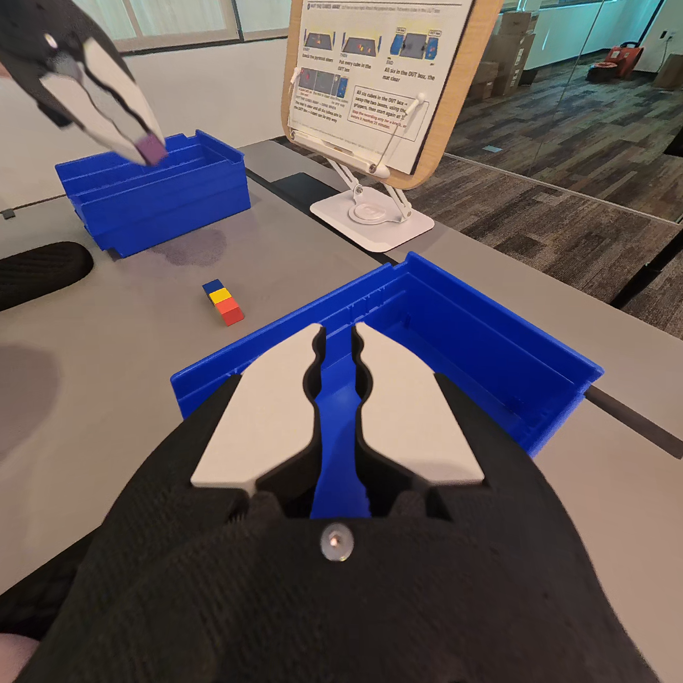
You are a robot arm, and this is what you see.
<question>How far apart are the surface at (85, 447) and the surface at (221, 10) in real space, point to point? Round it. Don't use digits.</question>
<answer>One hundred thirty-five inches.</answer>
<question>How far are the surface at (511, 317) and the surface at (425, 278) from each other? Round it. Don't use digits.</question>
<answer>Four inches.</answer>
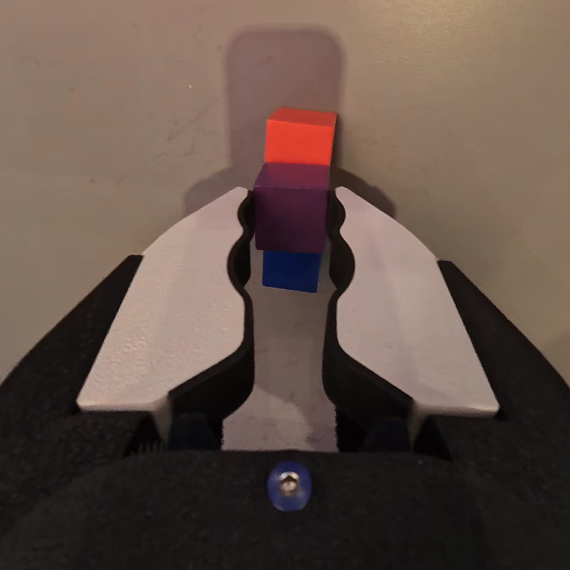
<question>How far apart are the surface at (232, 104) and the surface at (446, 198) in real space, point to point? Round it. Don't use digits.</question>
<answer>Four inches.</answer>
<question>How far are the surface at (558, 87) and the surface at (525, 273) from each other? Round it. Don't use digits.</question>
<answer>Three inches.</answer>
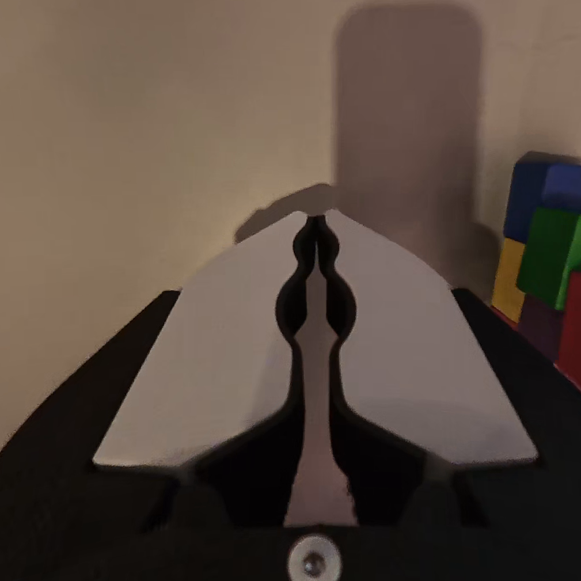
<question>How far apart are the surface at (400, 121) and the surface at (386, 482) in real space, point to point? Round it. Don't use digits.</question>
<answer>Five inches.</answer>
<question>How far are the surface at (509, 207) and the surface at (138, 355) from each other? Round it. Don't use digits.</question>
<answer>Five inches.</answer>
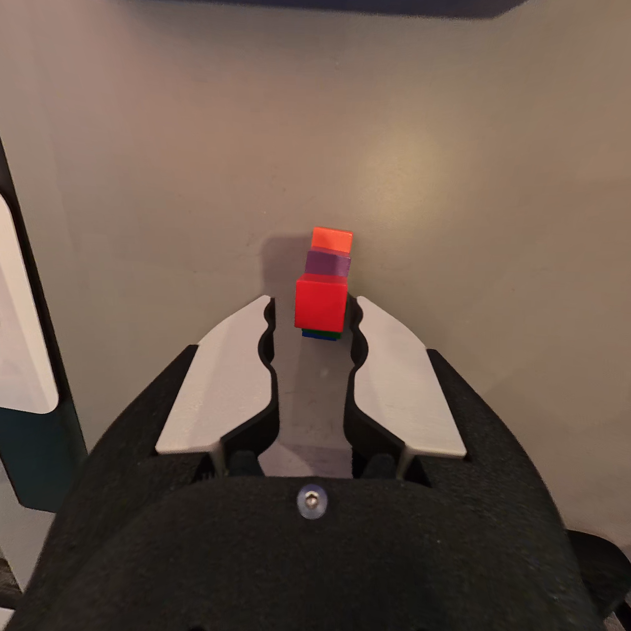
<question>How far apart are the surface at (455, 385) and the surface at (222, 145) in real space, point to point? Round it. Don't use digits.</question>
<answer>Eight inches.</answer>
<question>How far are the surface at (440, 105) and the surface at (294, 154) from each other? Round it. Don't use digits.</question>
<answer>Four inches.</answer>
